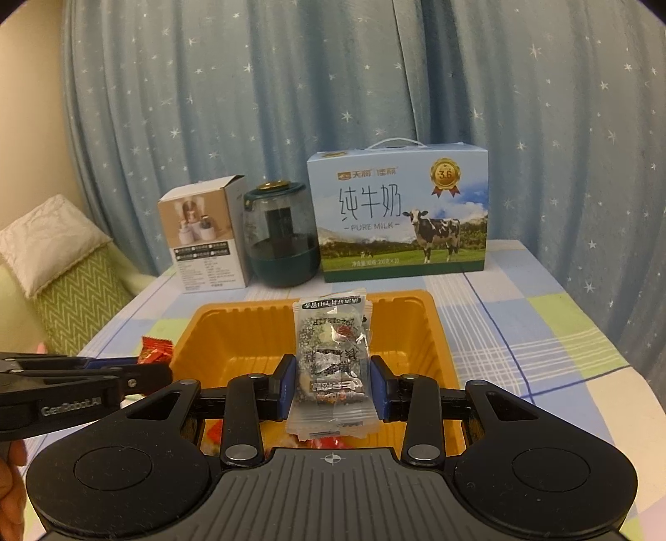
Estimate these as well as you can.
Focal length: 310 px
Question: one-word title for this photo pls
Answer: Grasping

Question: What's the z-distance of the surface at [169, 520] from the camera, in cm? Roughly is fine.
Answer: About 3 centimeters

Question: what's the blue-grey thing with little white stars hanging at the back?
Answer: a curtain

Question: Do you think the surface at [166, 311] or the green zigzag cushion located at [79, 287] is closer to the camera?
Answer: The surface at [166, 311]

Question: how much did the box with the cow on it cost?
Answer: Can't tell, the photo doesn't show what was paid for it.

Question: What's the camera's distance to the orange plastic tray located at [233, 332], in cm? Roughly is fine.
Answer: About 36 centimeters

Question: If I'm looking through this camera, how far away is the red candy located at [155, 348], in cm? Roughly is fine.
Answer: About 20 centimeters

